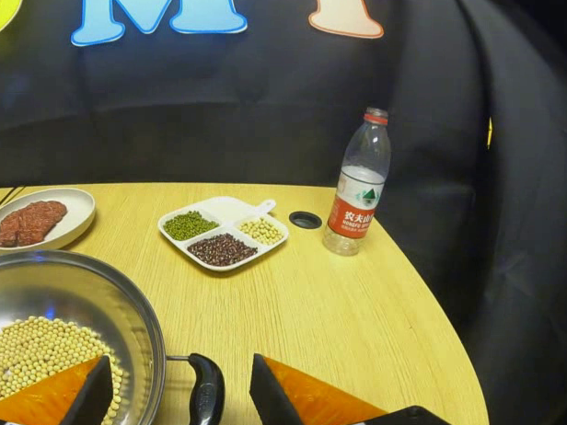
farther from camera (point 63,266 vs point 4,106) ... point 4,106
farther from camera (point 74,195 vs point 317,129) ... point 317,129
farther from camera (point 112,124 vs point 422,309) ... point 112,124
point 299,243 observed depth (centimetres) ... 43.6
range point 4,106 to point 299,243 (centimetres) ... 71.4
